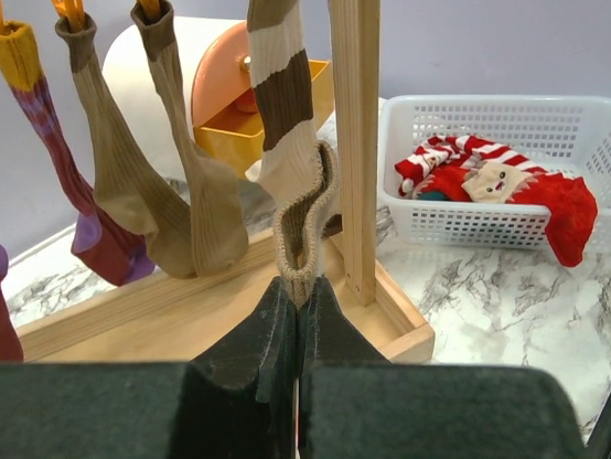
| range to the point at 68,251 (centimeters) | 66.5 |
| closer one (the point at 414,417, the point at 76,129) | point at 414,417 |
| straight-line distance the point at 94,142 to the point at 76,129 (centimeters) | 30.3 |
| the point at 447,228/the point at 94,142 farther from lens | point at 447,228 |
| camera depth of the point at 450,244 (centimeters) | 57.7 |
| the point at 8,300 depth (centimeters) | 60.4 |
